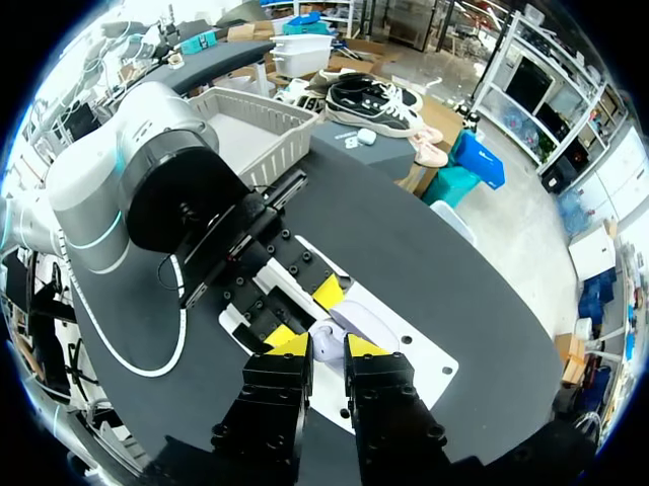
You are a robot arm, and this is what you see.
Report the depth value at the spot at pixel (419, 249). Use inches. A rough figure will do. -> 12 in
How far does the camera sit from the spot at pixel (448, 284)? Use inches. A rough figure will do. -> 11 in
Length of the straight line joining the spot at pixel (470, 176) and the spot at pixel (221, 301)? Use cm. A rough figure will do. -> 125 cm
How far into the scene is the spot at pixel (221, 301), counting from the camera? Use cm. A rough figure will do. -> 26 cm
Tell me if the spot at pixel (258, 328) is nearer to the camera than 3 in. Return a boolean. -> false
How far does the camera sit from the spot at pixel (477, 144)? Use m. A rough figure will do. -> 0.90 m
